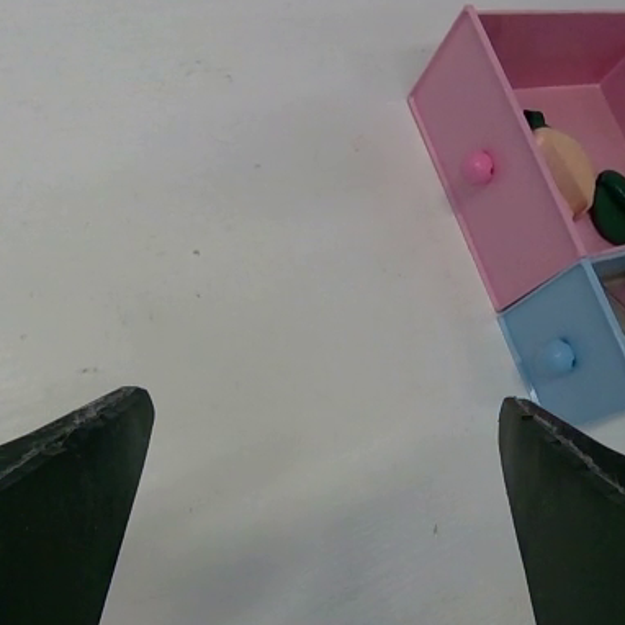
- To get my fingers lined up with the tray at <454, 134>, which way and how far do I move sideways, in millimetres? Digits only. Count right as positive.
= 66
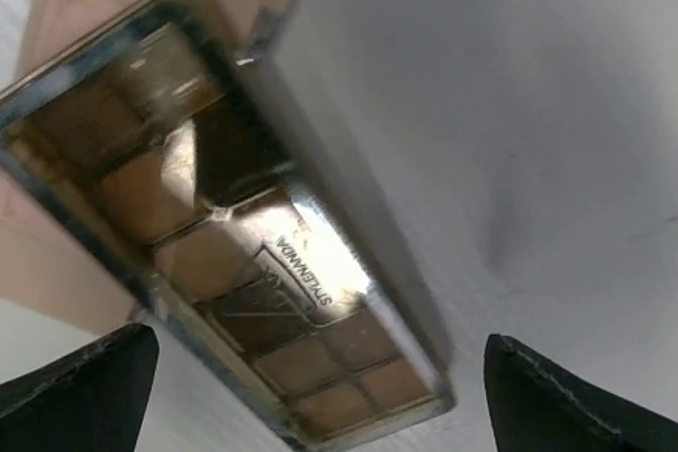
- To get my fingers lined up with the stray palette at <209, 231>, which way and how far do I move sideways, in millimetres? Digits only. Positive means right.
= -24
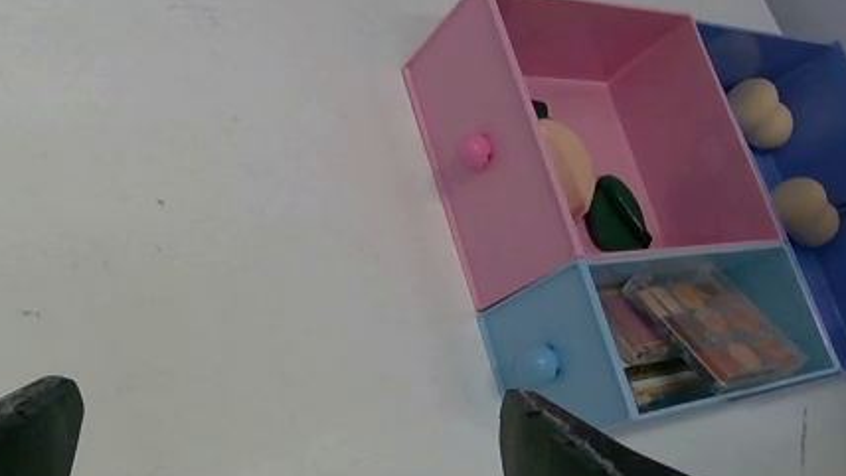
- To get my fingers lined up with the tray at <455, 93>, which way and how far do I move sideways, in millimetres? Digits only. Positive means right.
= 76
